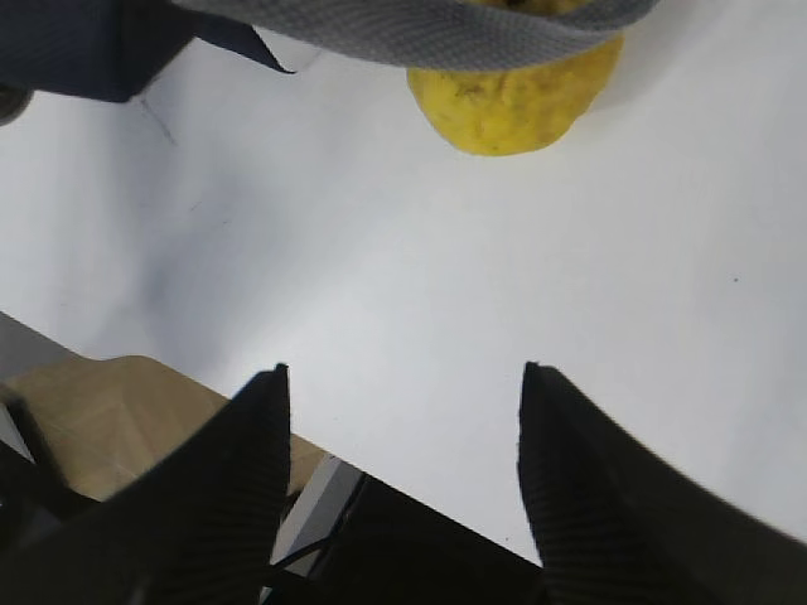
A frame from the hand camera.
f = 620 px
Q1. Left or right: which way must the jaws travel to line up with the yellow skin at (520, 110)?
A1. Right.

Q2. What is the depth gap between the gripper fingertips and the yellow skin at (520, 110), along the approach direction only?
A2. Close to 12.1 centimeters.

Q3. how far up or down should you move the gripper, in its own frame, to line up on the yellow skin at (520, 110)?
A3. It's 3.7 centimeters up in the gripper's frame.

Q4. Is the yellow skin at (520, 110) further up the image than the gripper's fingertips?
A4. Yes.

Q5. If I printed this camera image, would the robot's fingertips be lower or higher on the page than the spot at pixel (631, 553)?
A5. The robot's fingertips are higher in the camera image.

